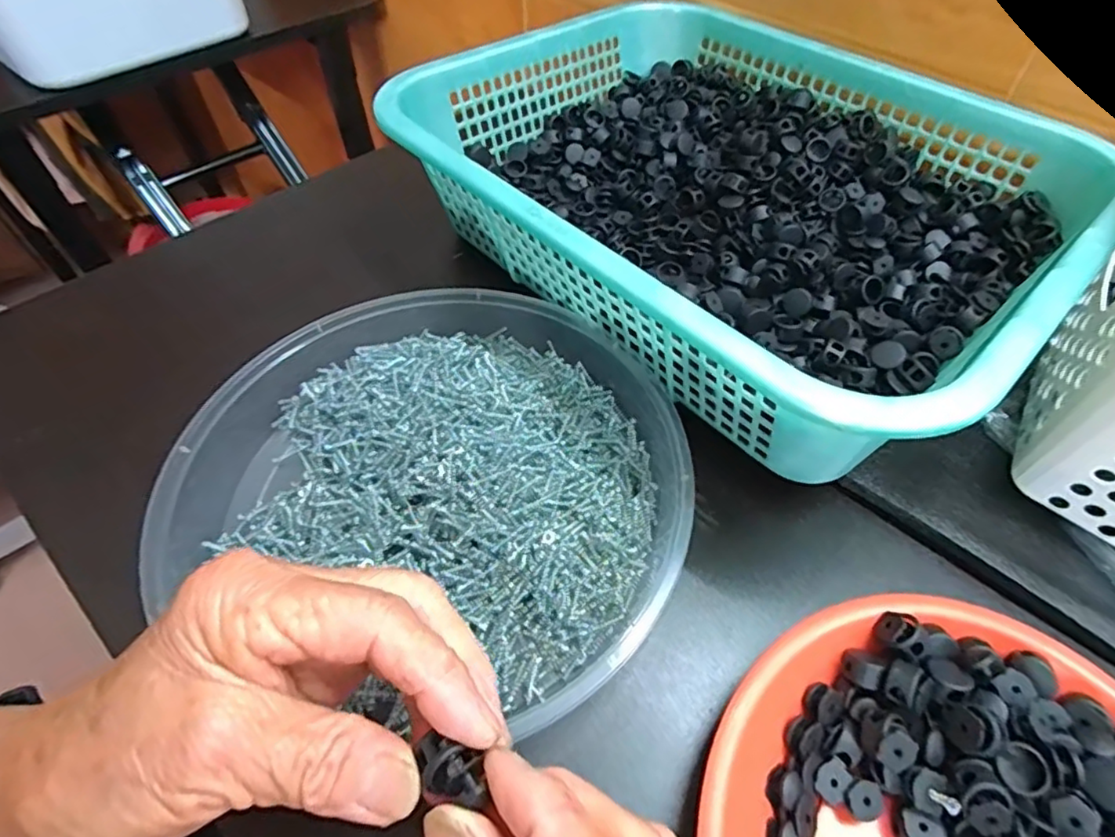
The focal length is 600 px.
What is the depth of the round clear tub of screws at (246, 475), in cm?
30.2
